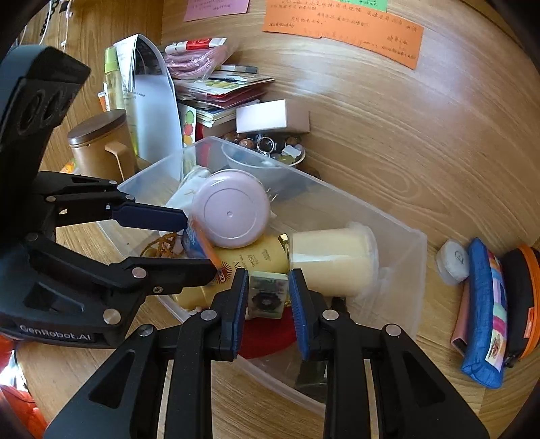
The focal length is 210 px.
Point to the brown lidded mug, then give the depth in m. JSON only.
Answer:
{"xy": [99, 145], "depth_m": 0.167}

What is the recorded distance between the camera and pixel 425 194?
0.220 m

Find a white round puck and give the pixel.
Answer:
(454,261)

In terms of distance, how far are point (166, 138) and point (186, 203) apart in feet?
0.437

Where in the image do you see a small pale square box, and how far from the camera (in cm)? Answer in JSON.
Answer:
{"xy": [268, 294], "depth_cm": 12.4}

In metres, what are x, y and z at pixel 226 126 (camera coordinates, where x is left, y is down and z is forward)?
(0.051, -0.127, 0.245)

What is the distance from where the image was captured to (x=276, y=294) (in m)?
0.122

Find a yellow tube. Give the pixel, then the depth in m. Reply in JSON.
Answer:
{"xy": [249, 260], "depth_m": 0.169}

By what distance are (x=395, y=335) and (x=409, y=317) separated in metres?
0.061

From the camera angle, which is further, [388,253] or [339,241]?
[388,253]

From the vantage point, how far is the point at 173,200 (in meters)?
0.198

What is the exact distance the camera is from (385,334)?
0.062 meters

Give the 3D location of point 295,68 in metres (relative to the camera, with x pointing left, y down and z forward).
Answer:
(-0.039, -0.209, 0.220)

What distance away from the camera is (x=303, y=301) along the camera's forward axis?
0.286 ft

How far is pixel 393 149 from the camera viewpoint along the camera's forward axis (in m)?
0.218

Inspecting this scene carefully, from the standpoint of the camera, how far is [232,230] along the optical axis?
158 mm

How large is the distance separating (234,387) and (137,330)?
0.353 feet

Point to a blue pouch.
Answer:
[486, 314]

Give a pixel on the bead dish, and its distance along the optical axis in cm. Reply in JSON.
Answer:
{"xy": [270, 148], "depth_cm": 24.1}

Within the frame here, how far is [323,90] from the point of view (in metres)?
0.222

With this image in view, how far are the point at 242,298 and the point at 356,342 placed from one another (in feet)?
0.178

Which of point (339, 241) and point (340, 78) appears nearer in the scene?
point (339, 241)
